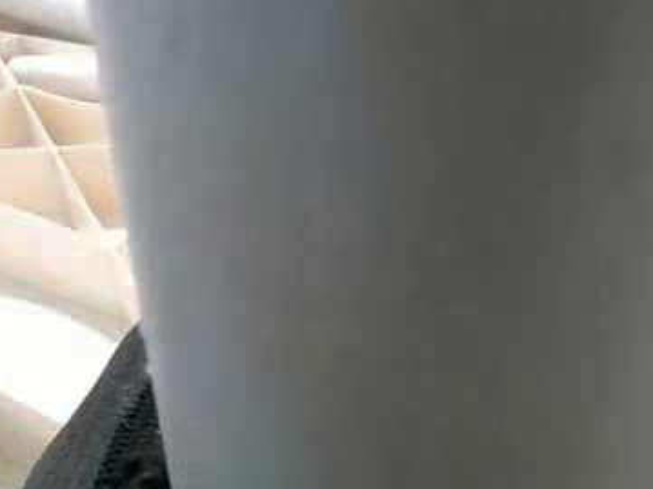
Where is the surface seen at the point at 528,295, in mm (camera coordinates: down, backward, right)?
(3, -48, 13)

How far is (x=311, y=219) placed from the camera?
0.046 meters

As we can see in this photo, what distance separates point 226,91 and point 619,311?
2.9 centimetres

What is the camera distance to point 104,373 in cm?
7.1

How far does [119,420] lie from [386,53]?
0.136 ft

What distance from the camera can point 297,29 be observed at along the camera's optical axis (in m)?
0.042

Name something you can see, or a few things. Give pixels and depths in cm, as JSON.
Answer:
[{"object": "leg", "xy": [450, 155], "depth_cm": 4.4}]

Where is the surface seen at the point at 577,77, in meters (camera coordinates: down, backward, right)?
(-0.010, -0.042, 0.014)

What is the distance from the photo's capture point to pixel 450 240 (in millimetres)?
46

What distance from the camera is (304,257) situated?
47mm

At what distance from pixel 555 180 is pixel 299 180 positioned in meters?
0.015

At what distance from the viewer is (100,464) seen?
0.203ft

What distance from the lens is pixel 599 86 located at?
42 millimetres

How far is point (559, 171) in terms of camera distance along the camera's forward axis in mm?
44
